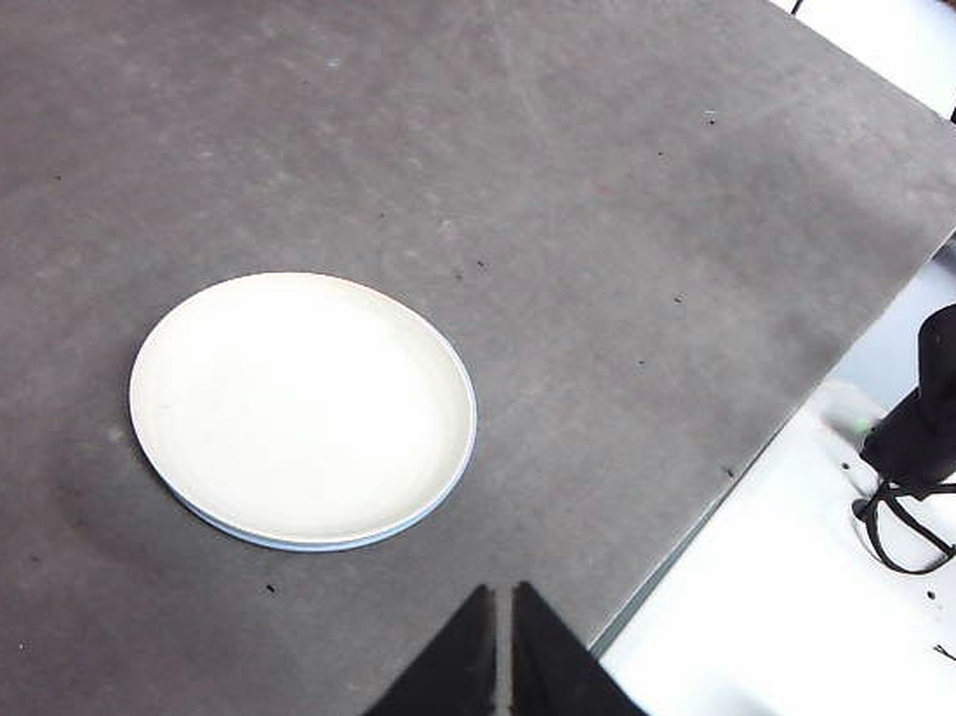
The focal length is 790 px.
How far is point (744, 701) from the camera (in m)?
0.478
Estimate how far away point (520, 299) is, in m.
0.610
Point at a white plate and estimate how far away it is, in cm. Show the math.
Pixel: (298, 405)
Edge pixels: (131, 412), (475, 412)
Apparent size = 475 - 131 = 344 px
True size ≈ 20.9 cm
Distance from the camera = focal length * true size / apparent size = 790 * 20.9 / 344 = 48.0 cm
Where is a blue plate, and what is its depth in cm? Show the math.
Pixel: (440, 490)
Edge pixels: (129, 412), (475, 412)
Apparent size = 475 - 129 = 346 px
True size ≈ 21.0 cm
Distance from the camera = focal length * true size / apparent size = 790 * 21.0 / 346 = 47.9 cm
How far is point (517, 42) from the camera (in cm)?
80.2
